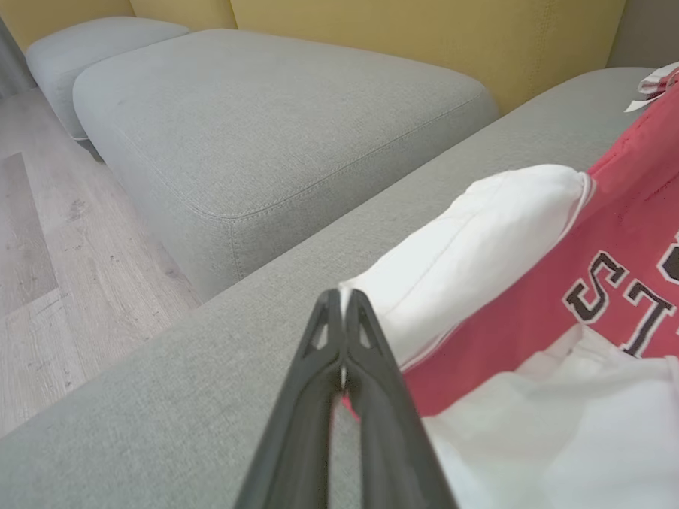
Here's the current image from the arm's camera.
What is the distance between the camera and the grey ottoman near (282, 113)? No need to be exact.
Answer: From where the picture was taken, the grey ottoman near (282, 113) is about 22 in away.
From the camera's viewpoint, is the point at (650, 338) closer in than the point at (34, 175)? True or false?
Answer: True
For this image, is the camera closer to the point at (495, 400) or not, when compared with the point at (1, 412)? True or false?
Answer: True
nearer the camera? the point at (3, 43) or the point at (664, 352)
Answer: When the point at (3, 43) and the point at (664, 352) are compared by distance to the camera, the closer is the point at (664, 352).
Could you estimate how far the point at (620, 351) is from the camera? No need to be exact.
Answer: Relative to the camera, the point at (620, 351) sits at a depth of 7 in.
